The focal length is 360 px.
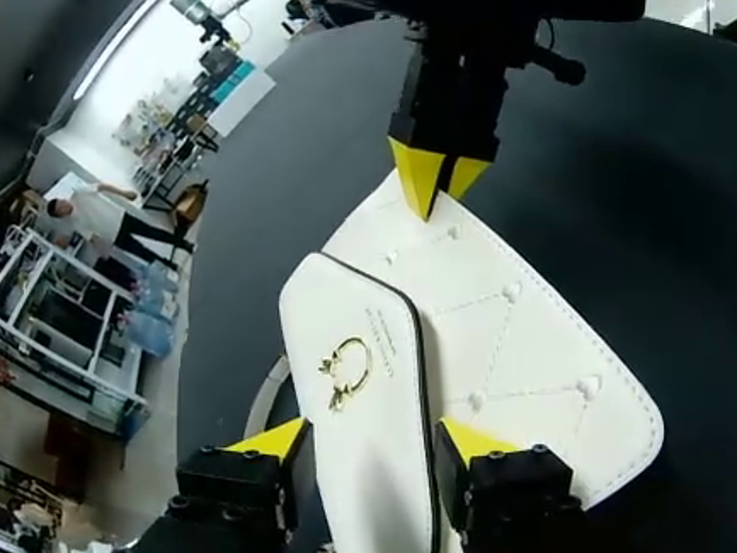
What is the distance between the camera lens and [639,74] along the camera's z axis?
197mm

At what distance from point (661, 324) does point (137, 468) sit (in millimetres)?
3444

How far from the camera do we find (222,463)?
0.241 feet

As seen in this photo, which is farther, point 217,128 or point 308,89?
point 217,128

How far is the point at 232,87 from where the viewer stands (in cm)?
192.5

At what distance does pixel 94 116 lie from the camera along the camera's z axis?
4.20 metres

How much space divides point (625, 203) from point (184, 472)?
23.3 centimetres

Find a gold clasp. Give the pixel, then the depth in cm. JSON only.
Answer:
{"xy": [342, 370], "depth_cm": 16.6}

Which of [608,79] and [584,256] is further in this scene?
[608,79]

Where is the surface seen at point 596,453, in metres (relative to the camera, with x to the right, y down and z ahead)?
(0.066, 0.050, 0.079)

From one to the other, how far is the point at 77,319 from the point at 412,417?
12.611ft

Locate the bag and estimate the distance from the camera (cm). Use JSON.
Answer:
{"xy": [526, 353], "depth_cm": 11.6}

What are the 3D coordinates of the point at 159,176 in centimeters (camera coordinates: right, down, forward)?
(-317.6, -156.9, 468.2)

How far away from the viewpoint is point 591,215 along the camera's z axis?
17.9 centimetres

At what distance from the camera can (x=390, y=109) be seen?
42.4 cm

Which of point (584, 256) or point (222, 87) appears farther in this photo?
point (222, 87)

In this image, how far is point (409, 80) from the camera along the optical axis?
0.517 feet

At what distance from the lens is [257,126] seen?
949 millimetres

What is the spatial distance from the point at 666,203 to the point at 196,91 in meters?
5.71
